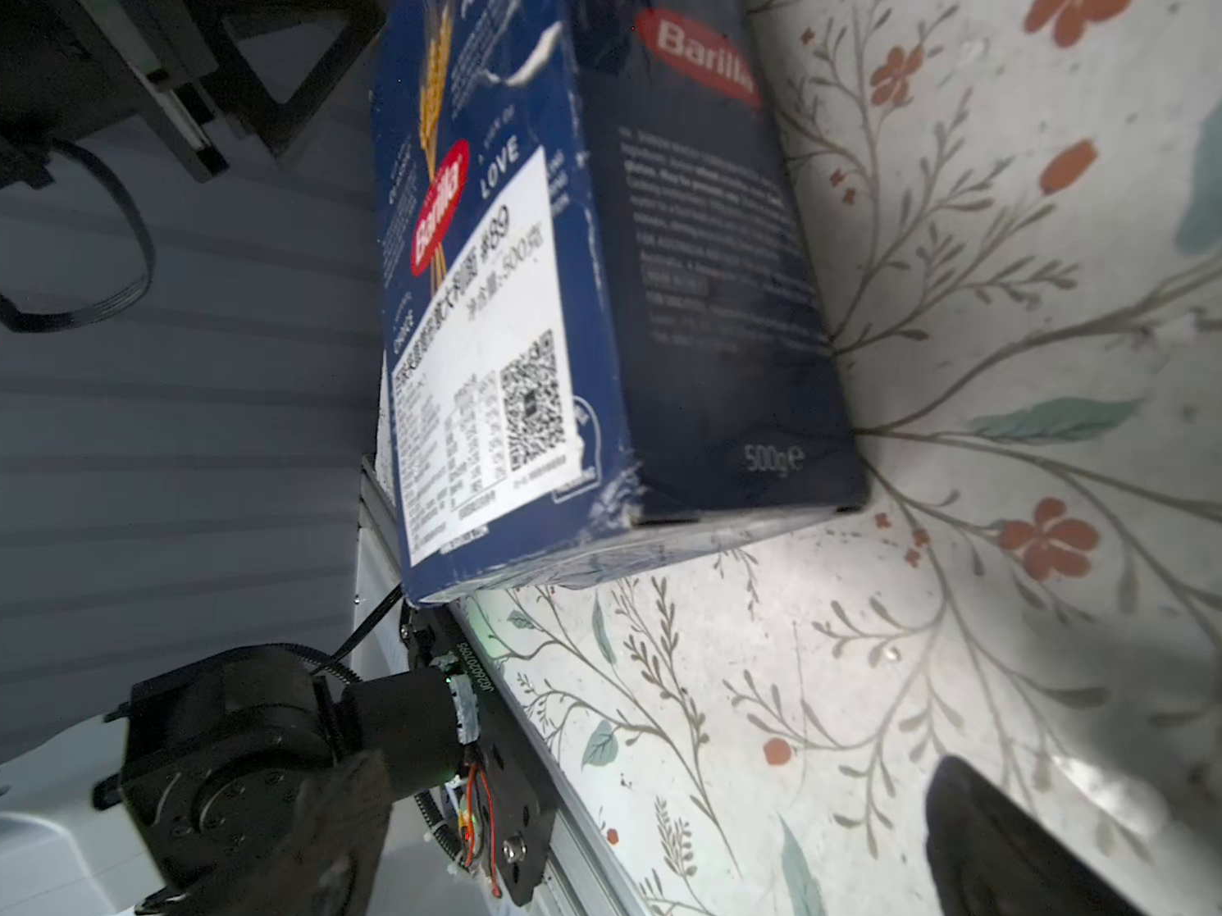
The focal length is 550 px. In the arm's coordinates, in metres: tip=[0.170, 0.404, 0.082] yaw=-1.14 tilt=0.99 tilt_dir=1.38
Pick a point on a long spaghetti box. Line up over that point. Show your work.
Long spaghetti box: at (622, 426)
Spot straight below the gripper: (867, 693)
Gap right in the picture ≈ 0.000 m
Gap up in the picture ≈ 0.058 m
Picture right, in the arm's axes = (cos(yaw), sin(yaw)) = (cos(-1.14), sin(-1.14)) = (0.418, -0.909)
Picture up, in the arm's axes = (-sin(yaw), cos(yaw)) = (0.909, 0.418)
Move = gap right × picture right + gap up × picture up = 0.000 × (0.418, -0.909) + 0.058 × (0.909, 0.418) = (0.053, 0.024) m
Goal = tip + move = (0.170, 0.404) + (0.053, 0.024) = (0.223, 0.428) m
Length of the move = √(0.053² + 0.024²) = 0.058 m
Lined up to begin with (within 0.02 m)? 0.058 ≥ 0.02, so no
